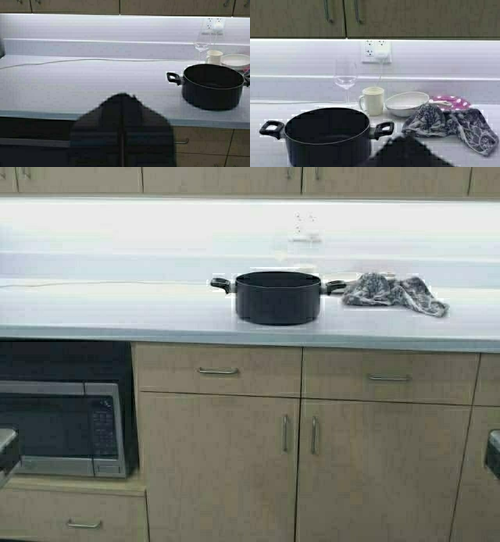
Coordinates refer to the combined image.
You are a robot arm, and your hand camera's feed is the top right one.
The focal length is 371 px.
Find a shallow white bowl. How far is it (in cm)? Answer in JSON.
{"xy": [406, 103], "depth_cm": 130.9}
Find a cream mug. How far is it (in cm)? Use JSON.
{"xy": [372, 100], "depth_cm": 123.7}
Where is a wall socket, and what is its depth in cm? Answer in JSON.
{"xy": [375, 50], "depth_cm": 129.7}
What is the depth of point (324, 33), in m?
0.95
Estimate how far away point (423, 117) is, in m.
1.15
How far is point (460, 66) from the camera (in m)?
1.31
